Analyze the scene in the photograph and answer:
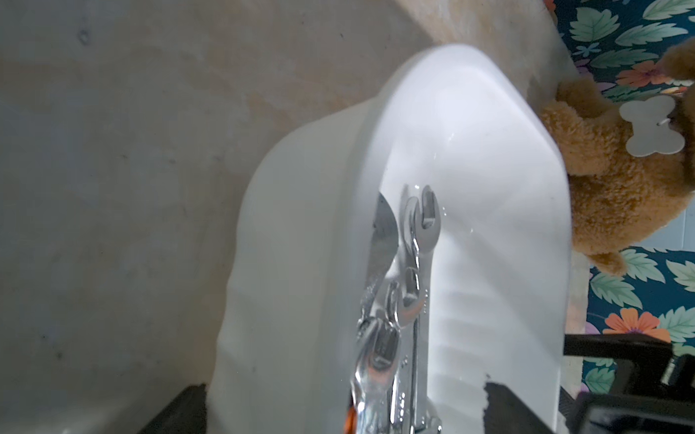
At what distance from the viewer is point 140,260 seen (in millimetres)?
93

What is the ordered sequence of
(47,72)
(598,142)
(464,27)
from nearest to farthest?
1. (47,72)
2. (464,27)
3. (598,142)

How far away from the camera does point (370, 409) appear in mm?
144

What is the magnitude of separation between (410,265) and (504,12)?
0.712 ft

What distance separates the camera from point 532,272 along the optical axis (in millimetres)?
153

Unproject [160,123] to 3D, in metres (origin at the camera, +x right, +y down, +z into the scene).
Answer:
(-0.052, -0.025, 0.094)

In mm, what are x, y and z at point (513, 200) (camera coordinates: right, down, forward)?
(76, -7, 148)

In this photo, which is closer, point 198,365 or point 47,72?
point 47,72

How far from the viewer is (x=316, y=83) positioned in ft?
0.428

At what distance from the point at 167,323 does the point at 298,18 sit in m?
0.107

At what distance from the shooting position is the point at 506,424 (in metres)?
0.082

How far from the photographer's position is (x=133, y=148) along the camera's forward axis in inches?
3.54

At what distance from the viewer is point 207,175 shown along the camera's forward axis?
0.103 metres

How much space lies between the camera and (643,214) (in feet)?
0.962

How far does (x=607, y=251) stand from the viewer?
33.3 cm

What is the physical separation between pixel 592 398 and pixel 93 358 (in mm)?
150

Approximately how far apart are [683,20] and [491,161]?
1.454 ft

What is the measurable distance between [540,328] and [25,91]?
0.193m

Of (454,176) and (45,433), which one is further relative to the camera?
(454,176)

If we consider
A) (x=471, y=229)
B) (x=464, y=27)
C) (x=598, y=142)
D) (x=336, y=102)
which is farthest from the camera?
(x=598, y=142)

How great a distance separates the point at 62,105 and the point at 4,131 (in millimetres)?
12

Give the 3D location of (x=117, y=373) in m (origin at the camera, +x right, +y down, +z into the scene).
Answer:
(-0.061, 0.039, 0.091)

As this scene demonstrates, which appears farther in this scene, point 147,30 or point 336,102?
point 336,102
